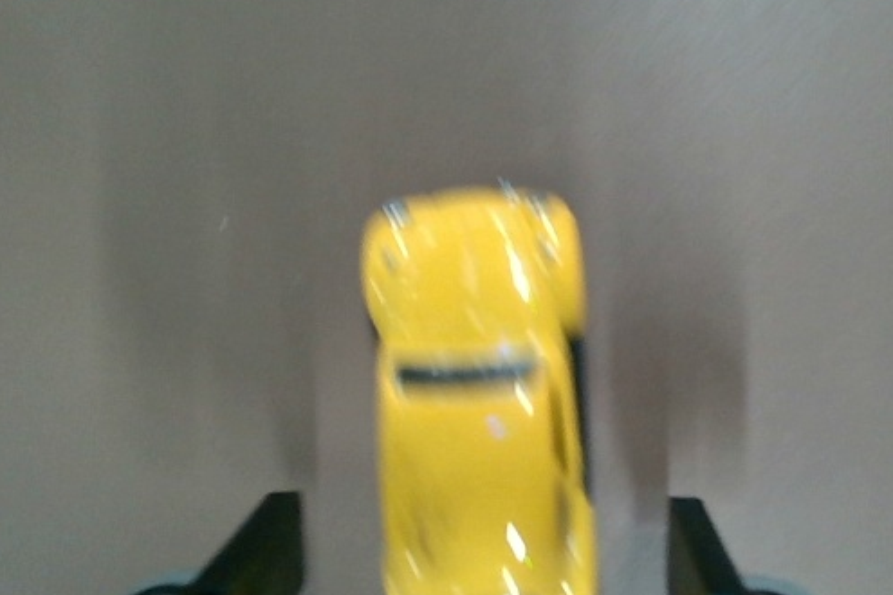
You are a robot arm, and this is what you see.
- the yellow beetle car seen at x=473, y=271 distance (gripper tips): 7.0 cm
